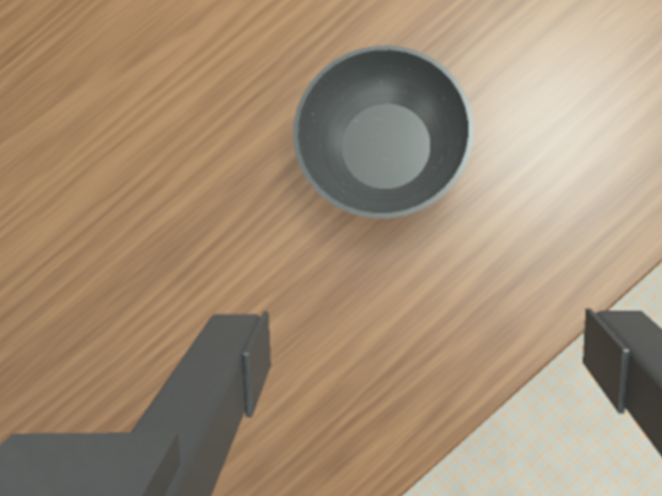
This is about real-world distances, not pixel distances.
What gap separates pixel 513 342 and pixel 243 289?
0.17 meters

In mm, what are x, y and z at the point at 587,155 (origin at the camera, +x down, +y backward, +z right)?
(-60, -436, 165)

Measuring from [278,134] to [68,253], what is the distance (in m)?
0.16

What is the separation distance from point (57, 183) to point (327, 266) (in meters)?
0.19

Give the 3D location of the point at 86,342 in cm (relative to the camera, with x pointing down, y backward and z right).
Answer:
(6.1, -46.0, -15.7)

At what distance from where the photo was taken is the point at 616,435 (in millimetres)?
1261

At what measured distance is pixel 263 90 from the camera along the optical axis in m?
0.47

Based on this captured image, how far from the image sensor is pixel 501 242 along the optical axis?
434mm

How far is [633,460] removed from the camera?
125.0cm

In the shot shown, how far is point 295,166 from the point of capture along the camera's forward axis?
1.512ft

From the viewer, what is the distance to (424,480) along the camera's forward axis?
1.30 m

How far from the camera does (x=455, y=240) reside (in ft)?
1.44

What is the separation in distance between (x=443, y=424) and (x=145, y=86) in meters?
0.30

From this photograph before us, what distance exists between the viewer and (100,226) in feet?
1.55
